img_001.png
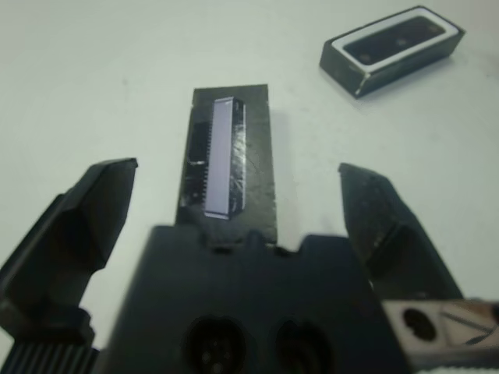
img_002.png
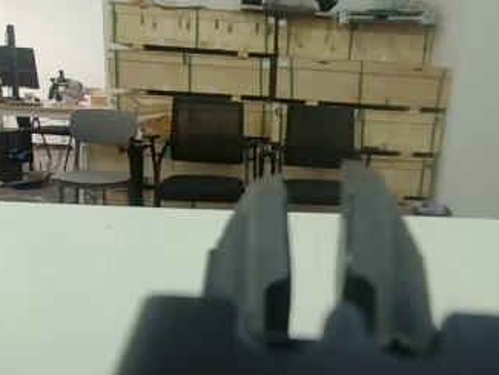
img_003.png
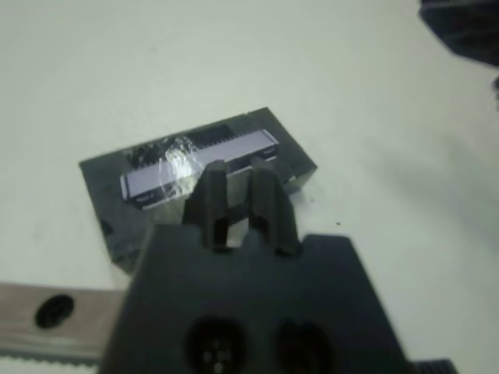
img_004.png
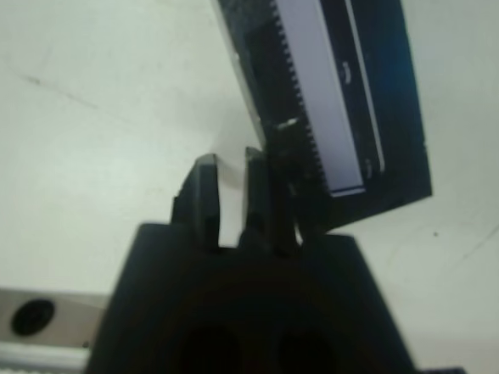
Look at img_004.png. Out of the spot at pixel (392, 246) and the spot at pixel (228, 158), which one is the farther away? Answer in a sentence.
It would be the spot at pixel (392, 246).
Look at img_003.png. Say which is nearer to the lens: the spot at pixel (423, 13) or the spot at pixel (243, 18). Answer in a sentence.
The spot at pixel (423, 13) is nearer the lens.
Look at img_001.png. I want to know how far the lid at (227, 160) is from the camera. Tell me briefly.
13 cm from the camera.
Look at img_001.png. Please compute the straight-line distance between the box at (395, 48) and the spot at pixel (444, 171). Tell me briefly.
Roughly 10 cm in a straight line.
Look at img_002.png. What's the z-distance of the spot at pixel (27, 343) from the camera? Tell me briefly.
Maybe 32 cm.
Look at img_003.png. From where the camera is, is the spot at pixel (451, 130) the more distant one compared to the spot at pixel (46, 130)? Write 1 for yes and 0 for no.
1
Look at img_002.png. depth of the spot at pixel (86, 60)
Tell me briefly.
381 cm, roughly.
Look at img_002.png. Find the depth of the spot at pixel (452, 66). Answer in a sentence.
I'd estimate 263 cm.
